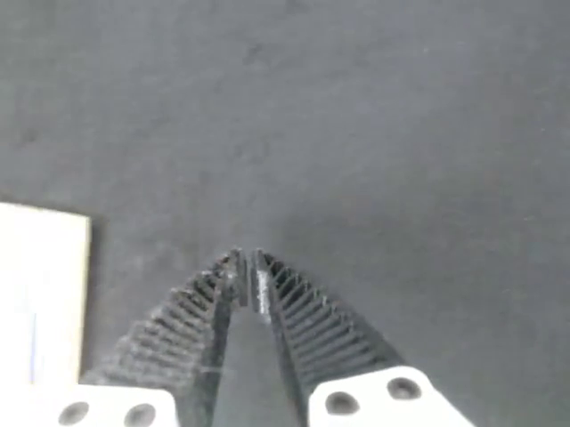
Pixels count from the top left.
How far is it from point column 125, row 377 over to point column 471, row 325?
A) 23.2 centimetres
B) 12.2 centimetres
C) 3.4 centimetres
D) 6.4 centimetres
B) 12.2 centimetres

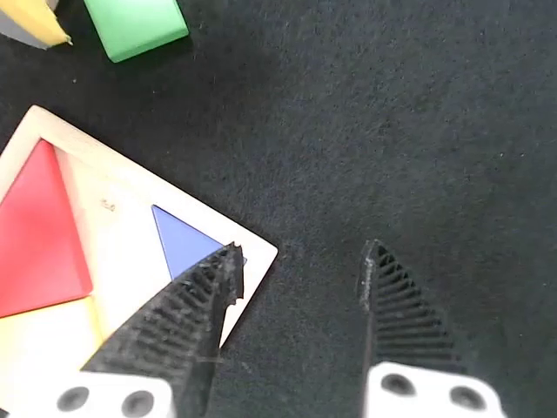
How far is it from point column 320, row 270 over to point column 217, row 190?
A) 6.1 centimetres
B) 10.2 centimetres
A) 6.1 centimetres

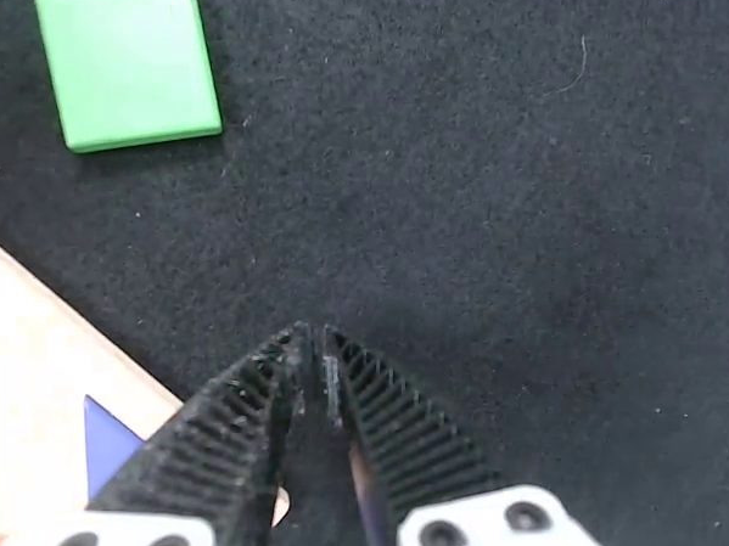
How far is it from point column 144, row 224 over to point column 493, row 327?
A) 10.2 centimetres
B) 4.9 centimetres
A) 10.2 centimetres

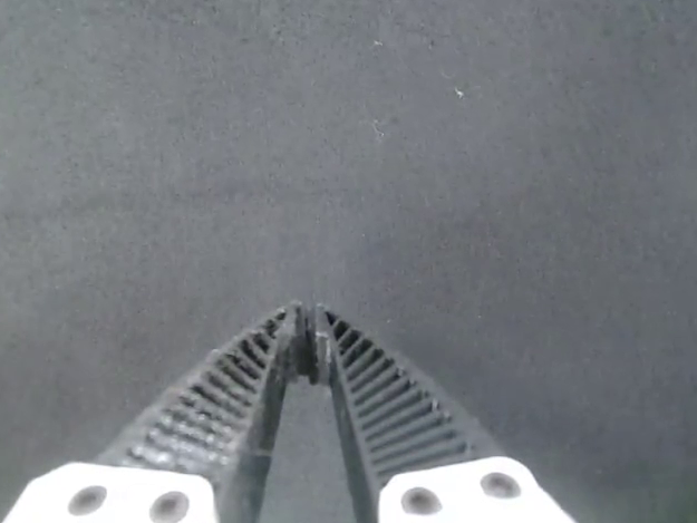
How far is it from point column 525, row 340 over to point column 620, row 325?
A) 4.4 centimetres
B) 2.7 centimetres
B) 2.7 centimetres

